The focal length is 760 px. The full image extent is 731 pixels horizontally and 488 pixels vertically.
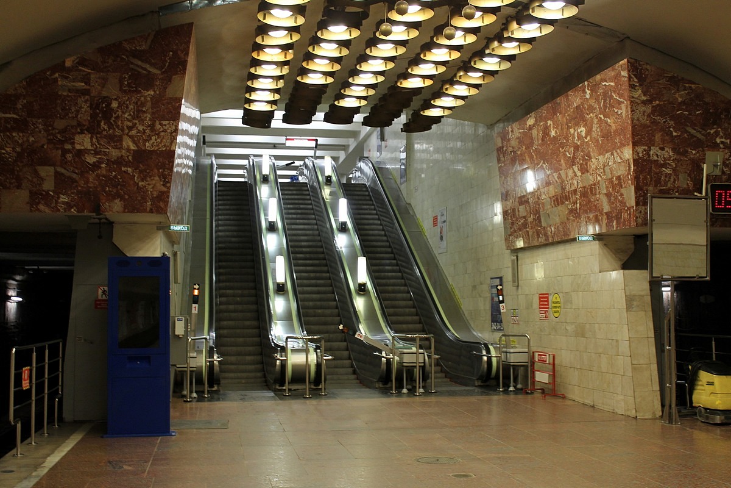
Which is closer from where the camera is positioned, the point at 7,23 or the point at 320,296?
the point at 7,23

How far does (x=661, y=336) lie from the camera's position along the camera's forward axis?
1028cm

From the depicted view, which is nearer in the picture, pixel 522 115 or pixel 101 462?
pixel 101 462

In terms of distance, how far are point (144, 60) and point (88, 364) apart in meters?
3.59

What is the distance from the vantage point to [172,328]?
10352 millimetres

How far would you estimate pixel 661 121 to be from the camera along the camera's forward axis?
9031 mm

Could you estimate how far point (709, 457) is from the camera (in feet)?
22.8

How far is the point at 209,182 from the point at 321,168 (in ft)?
11.2

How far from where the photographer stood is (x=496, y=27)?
32.4 ft

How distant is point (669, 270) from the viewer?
8766 mm

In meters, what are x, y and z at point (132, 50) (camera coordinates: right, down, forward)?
(-2.61, -2.16, 8.57)

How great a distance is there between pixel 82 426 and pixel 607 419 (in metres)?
6.13

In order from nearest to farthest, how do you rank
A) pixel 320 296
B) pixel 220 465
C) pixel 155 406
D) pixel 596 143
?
pixel 220 465, pixel 155 406, pixel 596 143, pixel 320 296

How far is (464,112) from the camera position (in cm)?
1281

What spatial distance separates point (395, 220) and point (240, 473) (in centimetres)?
1231

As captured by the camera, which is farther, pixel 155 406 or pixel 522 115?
pixel 522 115

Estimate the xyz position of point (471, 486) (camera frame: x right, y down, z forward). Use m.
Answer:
(0.81, 1.84, 5.81)

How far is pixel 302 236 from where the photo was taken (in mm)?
17719

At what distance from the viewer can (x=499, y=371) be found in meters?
12.0

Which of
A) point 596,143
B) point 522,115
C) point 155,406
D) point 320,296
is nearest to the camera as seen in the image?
point 155,406

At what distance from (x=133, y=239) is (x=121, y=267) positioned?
3.53 ft

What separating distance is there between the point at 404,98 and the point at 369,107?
5413 mm

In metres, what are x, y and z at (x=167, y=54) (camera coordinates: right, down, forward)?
(-2.25, -2.15, 8.70)
